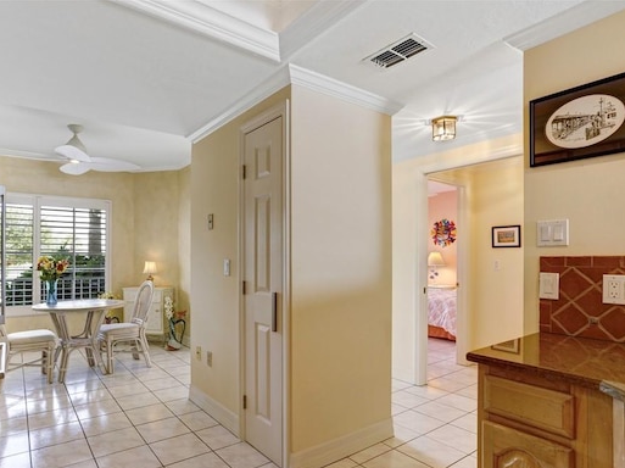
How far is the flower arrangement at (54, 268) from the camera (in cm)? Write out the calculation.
Edge pixels: (36, 266), (68, 266)
True size ≈ 35.4 cm
Size in the image = 68 - 36 = 32 px
Focal length ≈ 390 px
Depth = focal length * true size / size in the image = 390 * 35.4 / 32 = 431.4 cm
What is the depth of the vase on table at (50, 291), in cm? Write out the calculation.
Edge pixels: (51, 280), (52, 306)
True size ≈ 29.2 cm
Size in the image = sqrt((52 - 51)^2 + (306 - 280)^2) = 26 px
Depth = focal length * true size / size in the image = 390 * 29.2 / 26 = 438.0 cm
